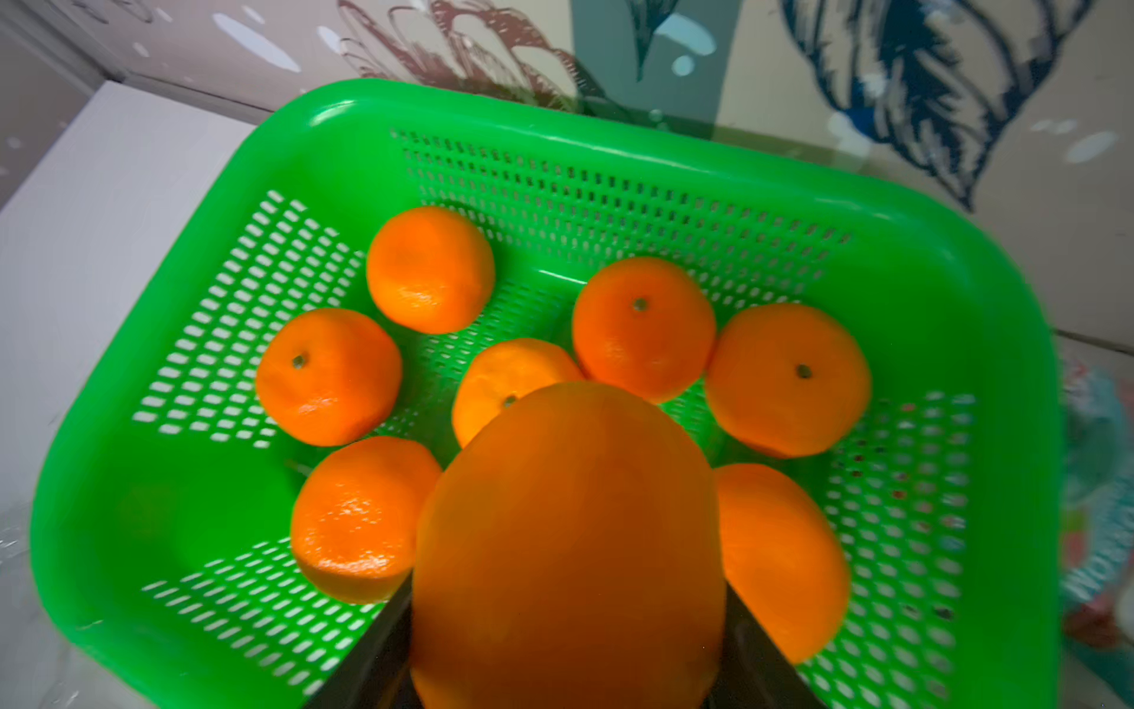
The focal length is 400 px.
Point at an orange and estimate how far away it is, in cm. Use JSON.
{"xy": [569, 574], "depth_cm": 6.1}
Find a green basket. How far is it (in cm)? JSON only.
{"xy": [175, 589], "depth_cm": 17.3}
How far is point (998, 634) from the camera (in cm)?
12.3
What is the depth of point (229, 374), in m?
0.223
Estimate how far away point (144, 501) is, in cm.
19.3
